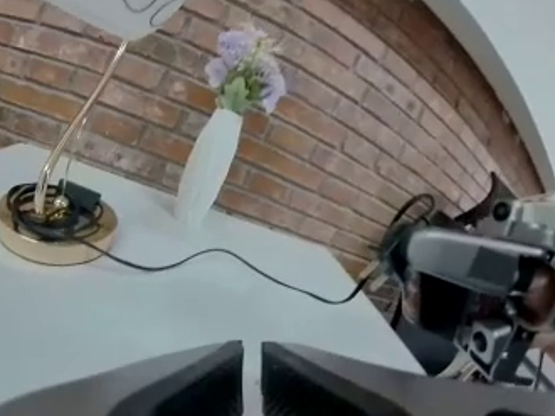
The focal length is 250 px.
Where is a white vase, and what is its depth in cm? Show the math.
Position in the image: (216, 144)
Opposite edges: (184, 222), (230, 112)
Size in the image = sqrt((230 - 184)**2 + (222 - 112)**2) = 119 px
True size ~ 21.1 cm
Distance from the camera = focal length * true size / size in the image = 250 * 21.1 / 119 = 44.3 cm
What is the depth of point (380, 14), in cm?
47.8
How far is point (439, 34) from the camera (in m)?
0.52
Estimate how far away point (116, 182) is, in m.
0.49
